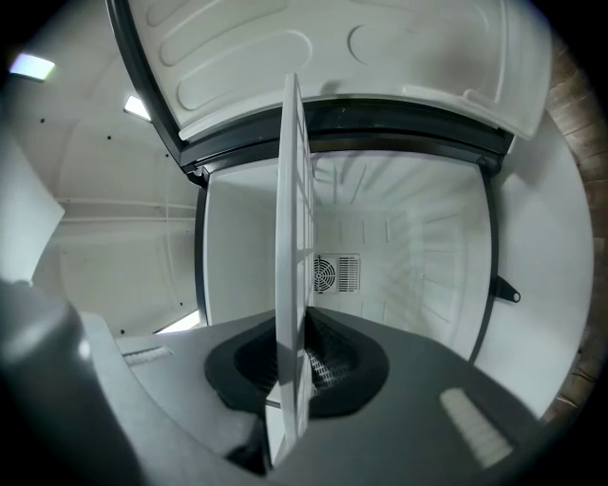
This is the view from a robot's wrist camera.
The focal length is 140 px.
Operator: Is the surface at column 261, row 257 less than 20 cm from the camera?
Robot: no
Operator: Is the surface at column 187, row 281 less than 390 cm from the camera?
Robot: yes
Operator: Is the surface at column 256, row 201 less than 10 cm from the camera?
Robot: no
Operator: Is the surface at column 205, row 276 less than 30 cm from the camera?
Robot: yes
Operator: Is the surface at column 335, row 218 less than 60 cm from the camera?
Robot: yes
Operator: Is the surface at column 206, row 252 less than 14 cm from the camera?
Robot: no
